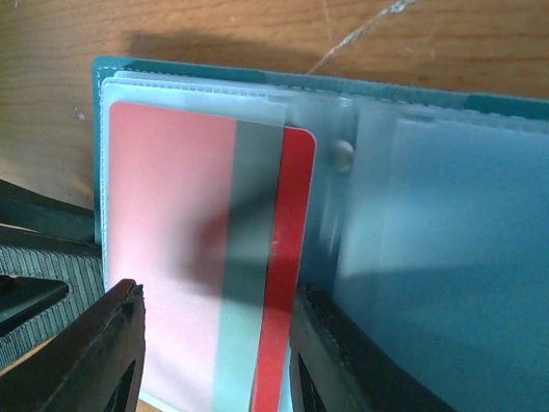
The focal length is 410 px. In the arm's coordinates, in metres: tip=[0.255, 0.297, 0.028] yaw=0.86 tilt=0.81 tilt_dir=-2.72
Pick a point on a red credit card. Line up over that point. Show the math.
Red credit card: pixel (186, 205)
Where the gripper would land: (225, 297)
Gap right in the image ≈ -0.010 m
Gap up in the image ≈ 0.021 m
Image right, in the arm's axes = (cos(yaw), sin(yaw)) = (cos(0.86), sin(0.86)) = (0.652, 0.758)
Image up, in the arm's axes = (-sin(yaw), cos(yaw)) = (-0.758, 0.652)
Move = gap right × image right + gap up × image up = -0.010 × (0.652, 0.758) + 0.021 × (-0.758, 0.652) = (-0.022, 0.006) m
Goal = tip + move = (0.255, 0.297) + (-0.022, 0.006) = (0.233, 0.303) m
Length of the move = √((-0.022)² + 0.006²) = 0.023 m
Lined up before moving (within 0.02 m)? 0.023 ≥ 0.02, so no
